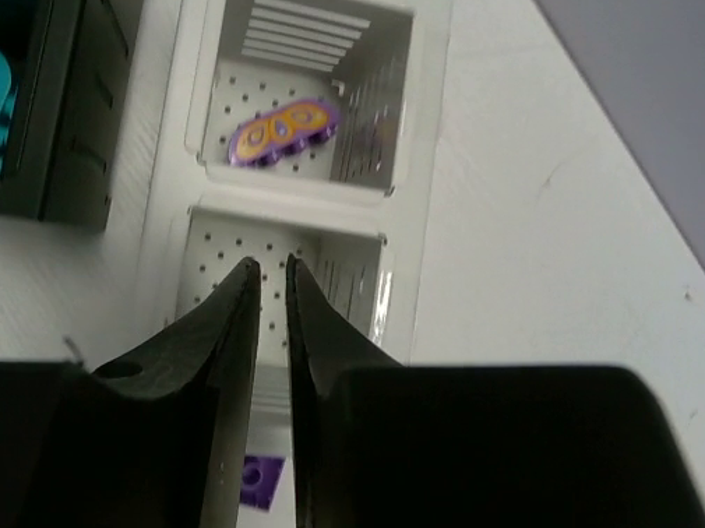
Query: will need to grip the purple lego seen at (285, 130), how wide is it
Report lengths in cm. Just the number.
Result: 2.4
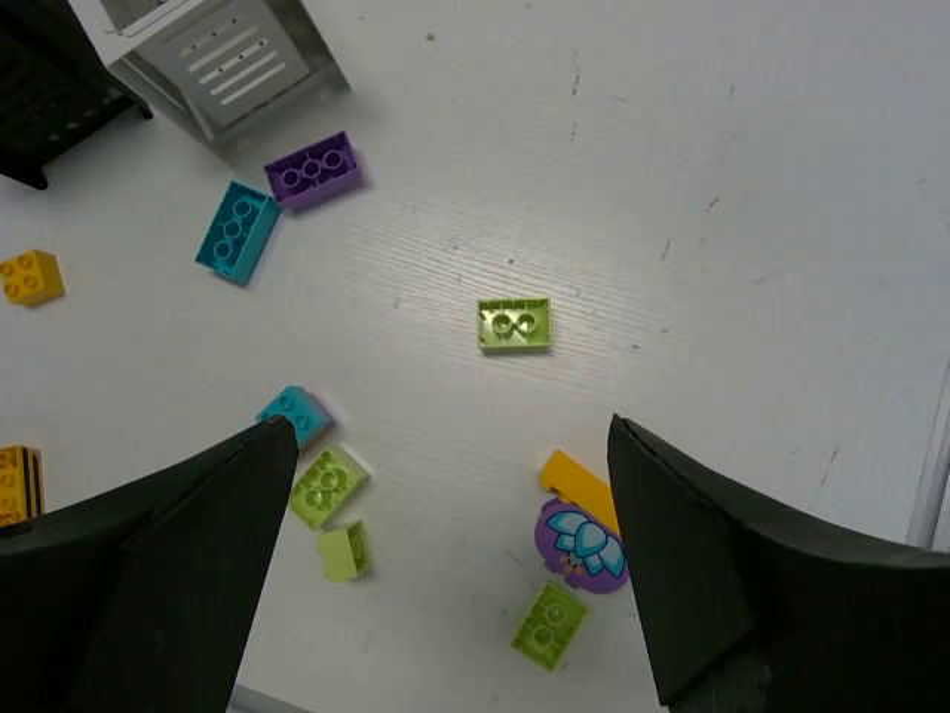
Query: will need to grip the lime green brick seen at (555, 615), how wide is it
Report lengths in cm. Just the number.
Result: 3.0
